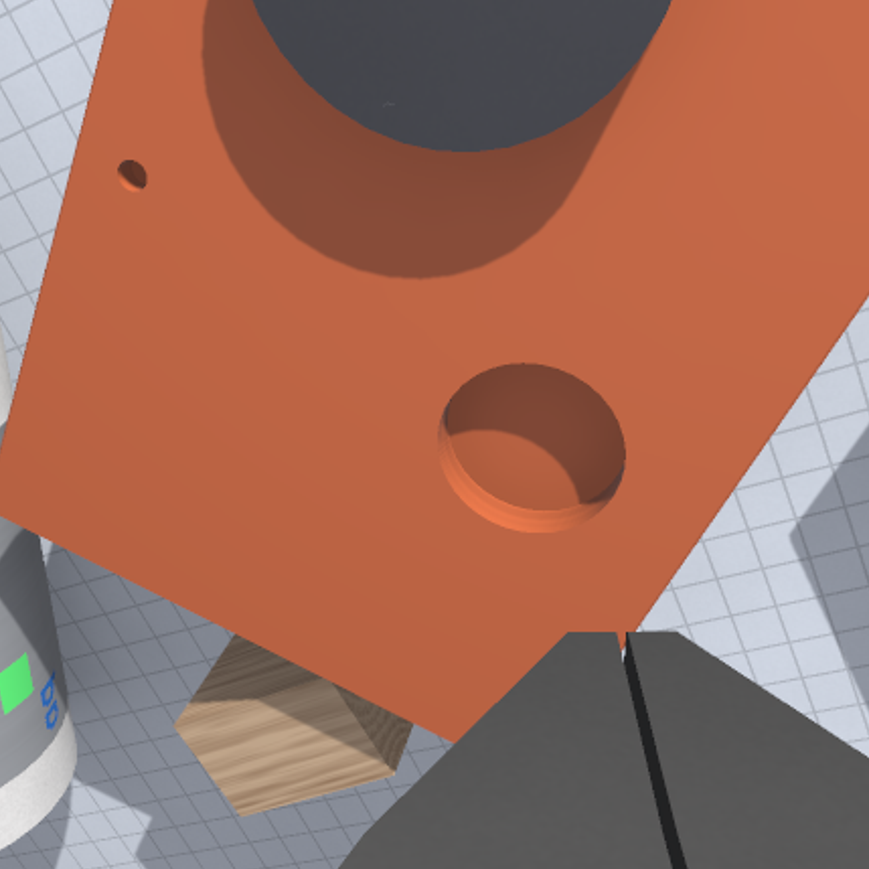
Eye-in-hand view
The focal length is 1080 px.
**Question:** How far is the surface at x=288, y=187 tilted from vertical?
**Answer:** 90°

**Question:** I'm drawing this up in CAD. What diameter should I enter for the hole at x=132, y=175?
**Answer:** 4 mm

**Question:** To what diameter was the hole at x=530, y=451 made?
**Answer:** 26 mm

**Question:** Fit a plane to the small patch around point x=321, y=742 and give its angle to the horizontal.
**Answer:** 0°

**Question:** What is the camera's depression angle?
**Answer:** 60°

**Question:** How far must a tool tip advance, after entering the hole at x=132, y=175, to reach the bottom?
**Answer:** 4 mm

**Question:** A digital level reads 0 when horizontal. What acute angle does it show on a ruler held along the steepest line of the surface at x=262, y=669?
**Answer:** 90°

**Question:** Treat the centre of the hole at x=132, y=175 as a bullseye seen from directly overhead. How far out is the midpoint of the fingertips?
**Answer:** 75 mm

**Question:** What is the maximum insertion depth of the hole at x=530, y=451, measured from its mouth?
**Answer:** 6 mm

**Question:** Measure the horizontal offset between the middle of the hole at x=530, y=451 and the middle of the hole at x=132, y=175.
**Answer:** 64 mm

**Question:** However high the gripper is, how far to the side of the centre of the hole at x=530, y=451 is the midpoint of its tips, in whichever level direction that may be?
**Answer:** 20 mm

